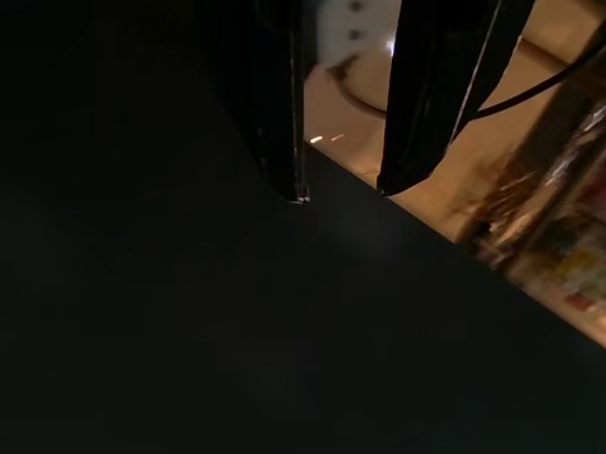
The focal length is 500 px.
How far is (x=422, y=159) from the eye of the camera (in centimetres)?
9.0

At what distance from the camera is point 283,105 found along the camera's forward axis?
0.08 metres

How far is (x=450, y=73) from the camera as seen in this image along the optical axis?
7.4cm

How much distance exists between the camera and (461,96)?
0.08 metres
